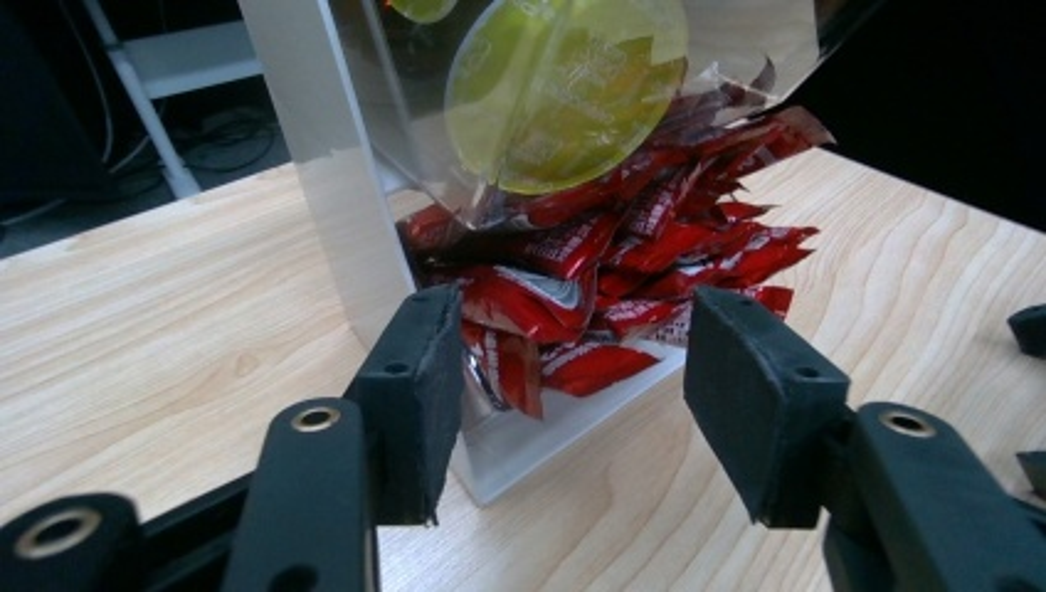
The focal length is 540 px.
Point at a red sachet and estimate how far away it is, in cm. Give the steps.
Position in the image: (583, 366)
Opposite edges: (543, 370), (640, 370)
Apparent size = 640 - 543 = 97 px
Actual size ≈ 2.6 cm
Distance = focal length × actual size / apparent size = 540 × 2.6 / 97 = 14.5 cm
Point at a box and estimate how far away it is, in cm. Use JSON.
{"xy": [474, 104], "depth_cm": 10.4}
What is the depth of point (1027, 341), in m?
0.259
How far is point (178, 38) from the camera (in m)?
1.383
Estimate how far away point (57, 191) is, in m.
1.284
